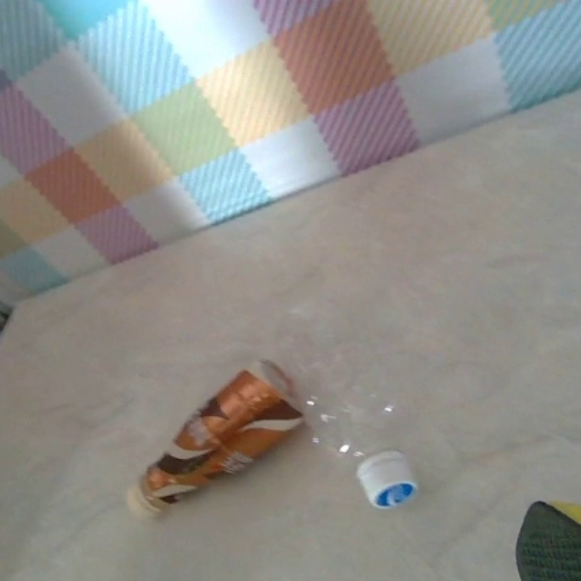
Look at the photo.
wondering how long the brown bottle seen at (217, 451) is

6.3 inches

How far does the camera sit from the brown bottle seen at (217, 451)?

15.9 inches

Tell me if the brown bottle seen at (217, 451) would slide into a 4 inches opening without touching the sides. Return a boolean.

True

